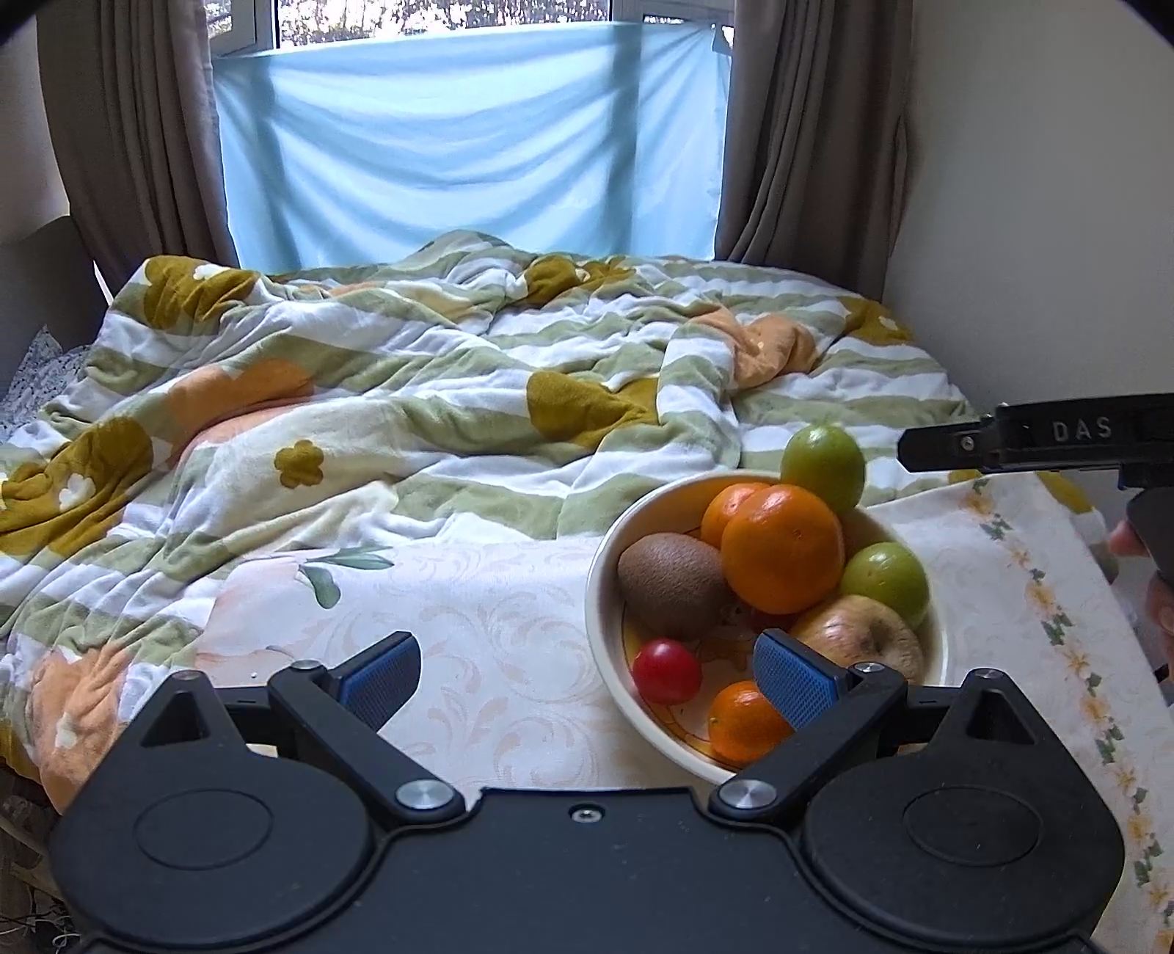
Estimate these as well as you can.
How far should the kiwi located at (674, 588) move left/right, up/down and forward/back, in the camera's frame, to reach where the red tomato located at (666, 674) is?
1: left 0.6 centimeters, then up 3.6 centimeters, then back 1.9 centimeters
2: left 0.6 centimeters, then down 3.6 centimeters, then back 1.9 centimeters
2
Which way, left or right, should the wrinkled brown apple be dragged across the image to reach the red tomato located at (666, 674)?
1: right
2: left
2
Looking through the camera, how would the wrinkled brown apple located at (850, 630) have to move, left/right, up/down and forward/back, to end up at the small orange fruit located at (748, 726)?
1: right 4.2 centimeters, then down 4.0 centimeters, then forward 0.4 centimeters
2: left 4.2 centimeters, then up 4.0 centimeters, then forward 0.4 centimeters
3: right 4.2 centimeters, then up 4.0 centimeters, then forward 0.4 centimeters
4: left 4.2 centimeters, then down 4.0 centimeters, then forward 0.4 centimeters
4
Compared with 2 centimeters, is the red tomato located at (666, 674) narrower?
1: No
2: Yes
1
